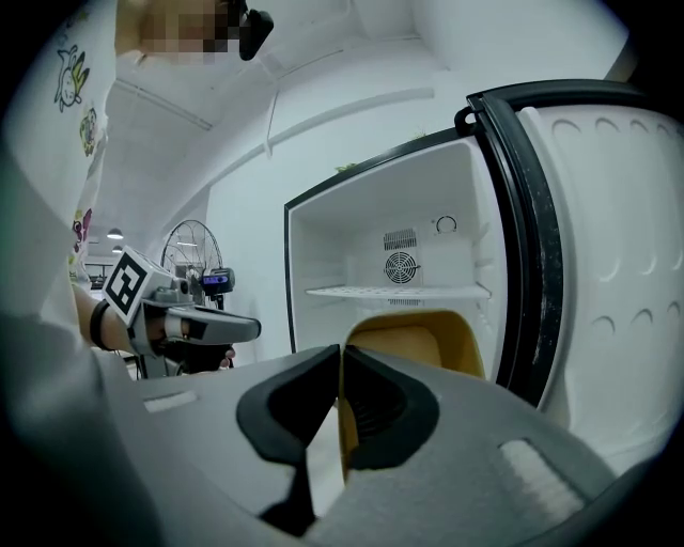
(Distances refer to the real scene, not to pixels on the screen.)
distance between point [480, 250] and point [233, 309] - 60.4in
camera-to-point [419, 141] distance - 7.1in
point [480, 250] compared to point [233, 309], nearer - Point [480, 250]
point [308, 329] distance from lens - 14.8in
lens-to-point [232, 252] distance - 46.7in
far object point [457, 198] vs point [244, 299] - Point [244, 299]
